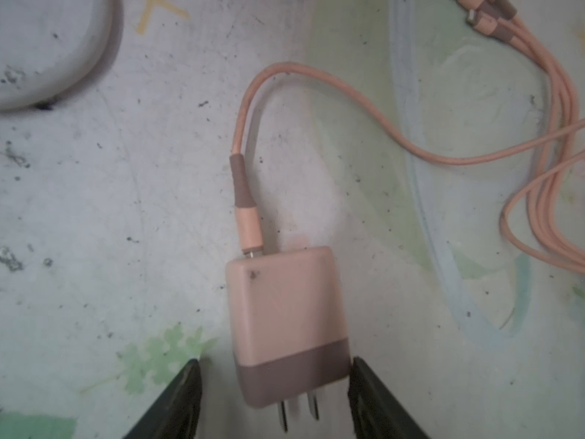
I'd like the distance from the camera to the surface at x=165, y=252. Give it in cm.
9.5 centimetres
Please determine how far apart the surface at x=515, y=112 and the surface at x=165, y=252 are. Give it in cm.
23.6 centimetres
distance from camera to the surface at x=266, y=125 (cm)?
11.7 centimetres
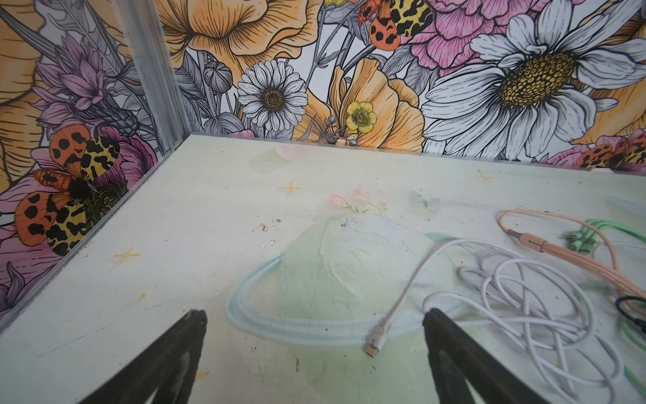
I'd like the distance from the camera to the surface at x=213, y=385. Give it in cm.
16.1 centimetres
Please determine how far apart the surface at x=246, y=192 and the surface at x=67, y=340 are. Give it in cm.
20.1 centimetres
distance from camera to the surface at x=507, y=213 (cm)?
31.7 centimetres
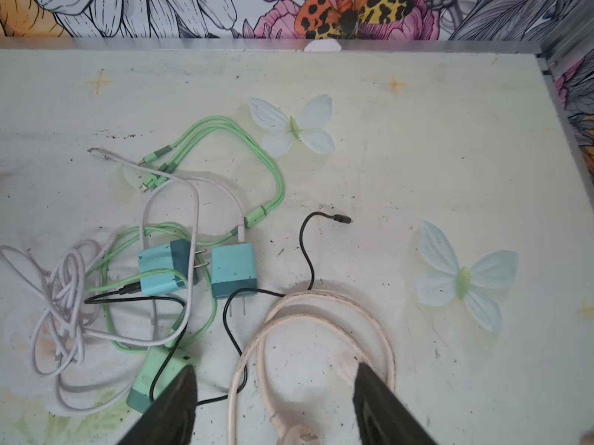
I'd like the distance from the camera to the surface at x=48, y=191. Give it in cm.
25.1 centimetres
Please determine how far apart the surface at x=181, y=394 and the surface at x=165, y=66 are. Give it in cm.
36.9 centimetres
distance from camera to the surface at x=181, y=394 (cm)?
7.2 centimetres
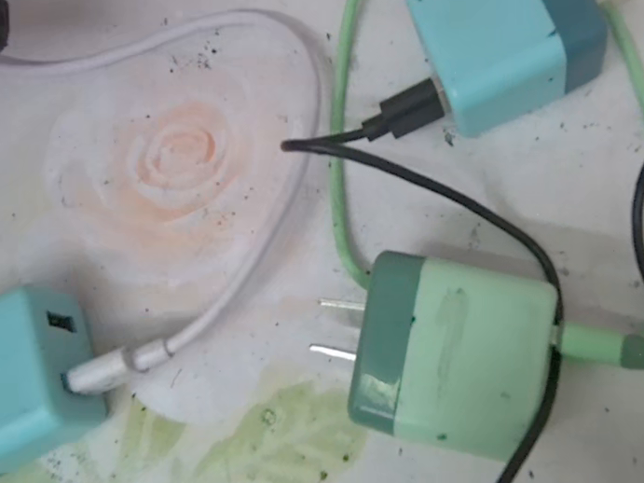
I'd like the distance from the camera to the surface at x=347, y=352. Give it in cm.
17.9 centimetres
Please determine how far apart the surface at x=495, y=367 and the surface at x=269, y=54 are. Give it in cm.
12.5 centimetres
distance from camera to the surface at x=495, y=367 (cm)?
13.8 centimetres
